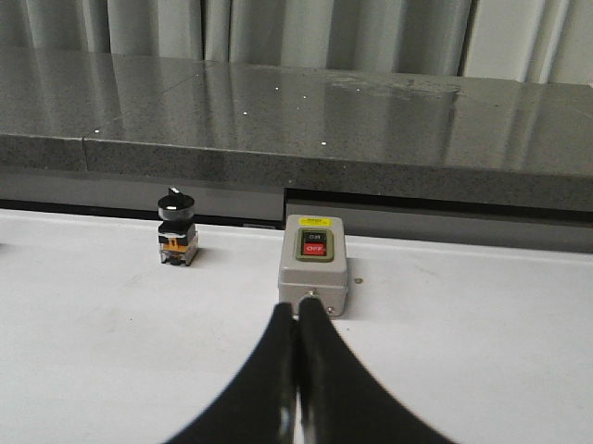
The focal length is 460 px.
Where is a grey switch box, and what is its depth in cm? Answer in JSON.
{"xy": [313, 267], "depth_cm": 37.7}
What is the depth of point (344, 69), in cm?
111.4
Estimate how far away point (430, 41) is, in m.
1.040
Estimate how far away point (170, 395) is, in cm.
31.5
